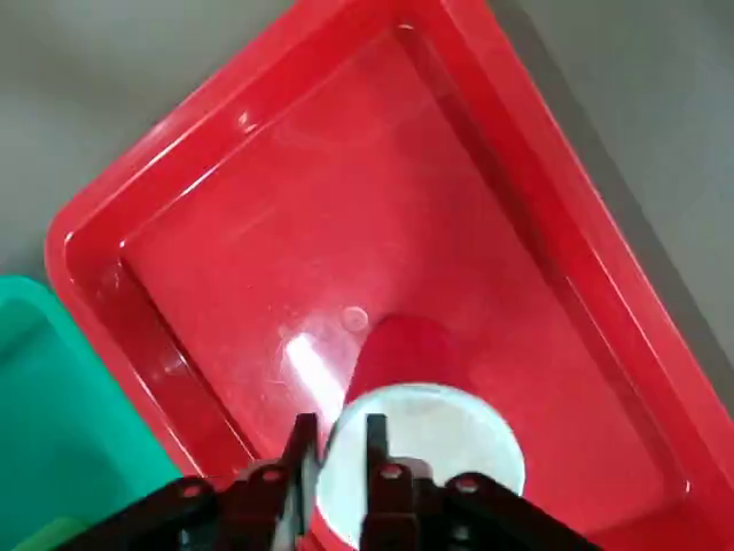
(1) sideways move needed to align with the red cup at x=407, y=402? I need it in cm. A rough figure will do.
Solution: Around 2 centimeters right.
